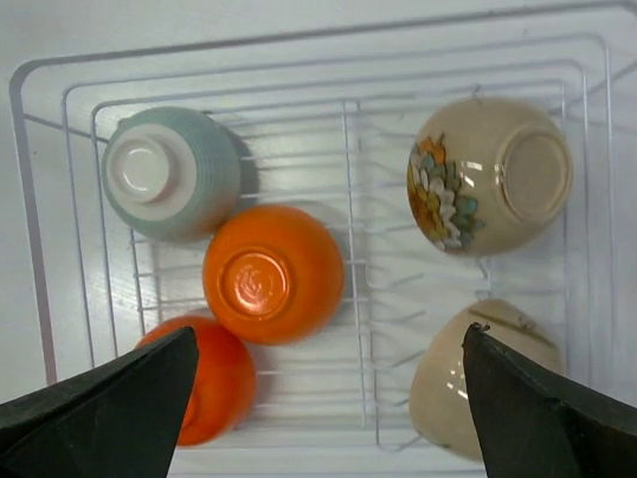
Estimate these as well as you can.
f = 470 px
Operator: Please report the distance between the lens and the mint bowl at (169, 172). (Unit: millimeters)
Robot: 327
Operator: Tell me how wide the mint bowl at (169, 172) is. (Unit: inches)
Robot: 3.9
